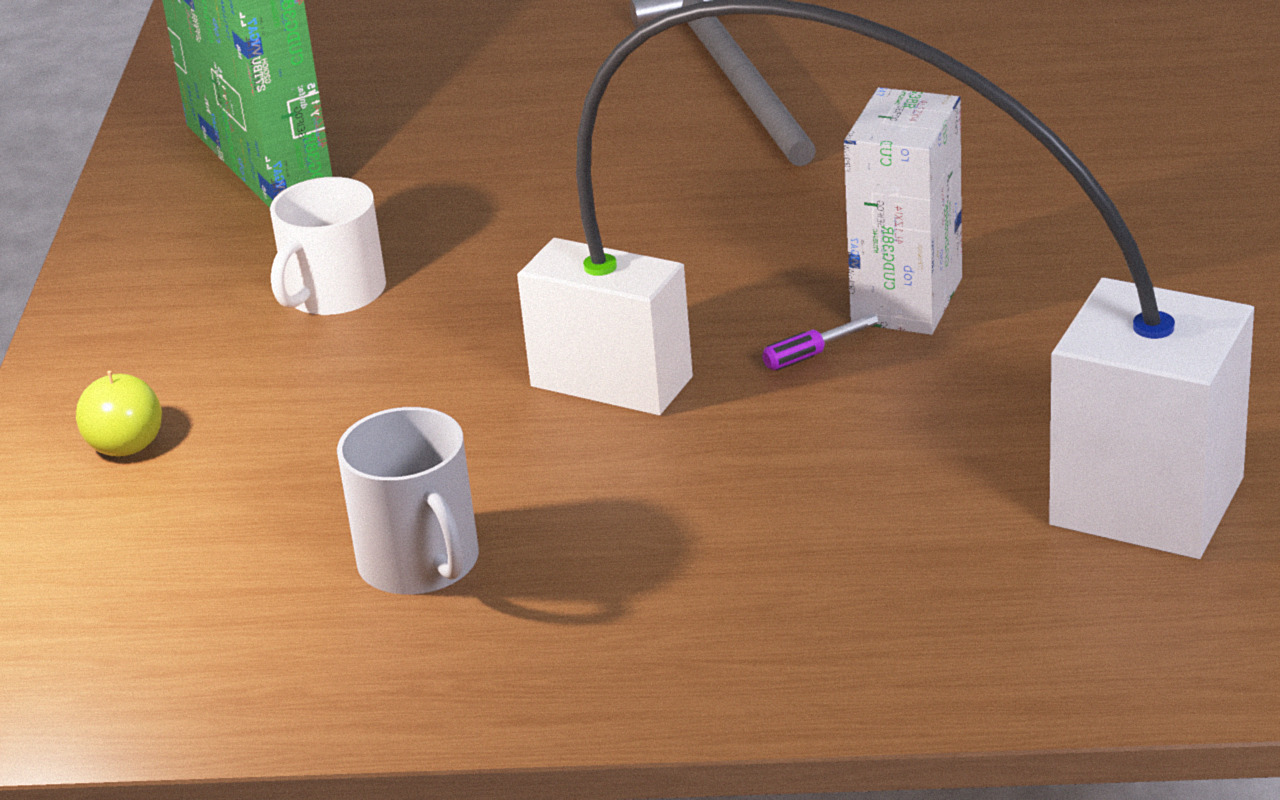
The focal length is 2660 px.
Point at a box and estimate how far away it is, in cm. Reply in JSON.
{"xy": [904, 208], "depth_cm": 198.4}
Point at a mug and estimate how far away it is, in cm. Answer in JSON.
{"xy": [326, 246], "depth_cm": 209.7}
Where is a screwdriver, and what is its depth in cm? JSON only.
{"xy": [809, 343], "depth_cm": 201.5}
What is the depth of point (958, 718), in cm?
167.6
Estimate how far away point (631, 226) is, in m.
2.210
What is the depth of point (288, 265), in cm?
212.1
